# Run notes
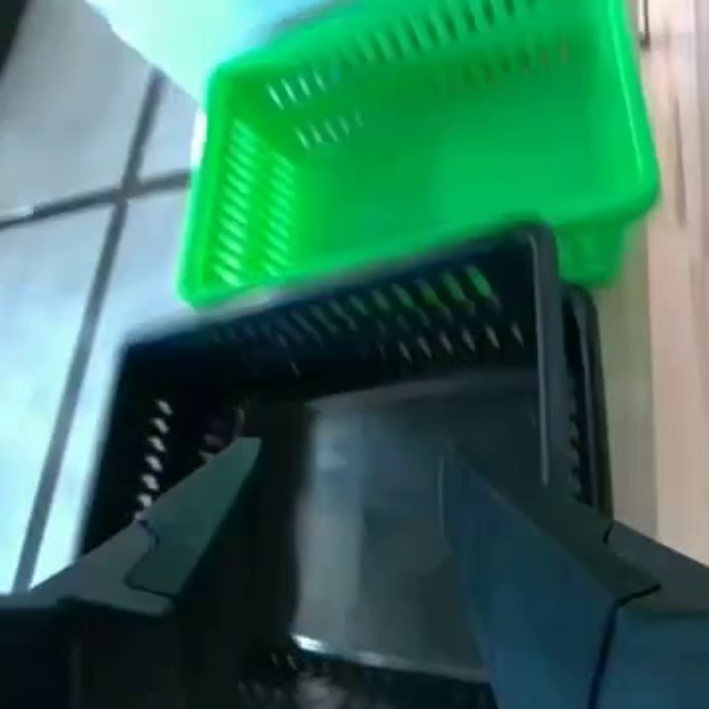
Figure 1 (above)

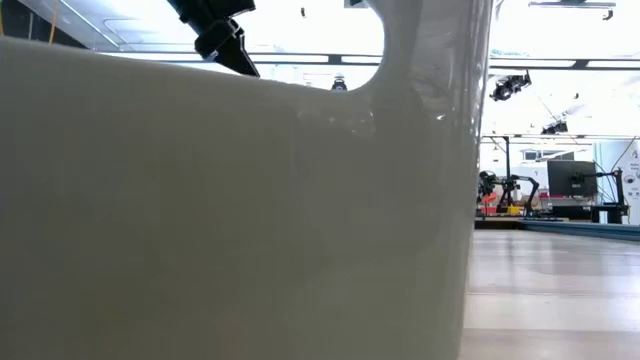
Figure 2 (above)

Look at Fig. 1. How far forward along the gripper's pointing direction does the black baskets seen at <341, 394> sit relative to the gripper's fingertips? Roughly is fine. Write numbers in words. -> Thirteen centimetres
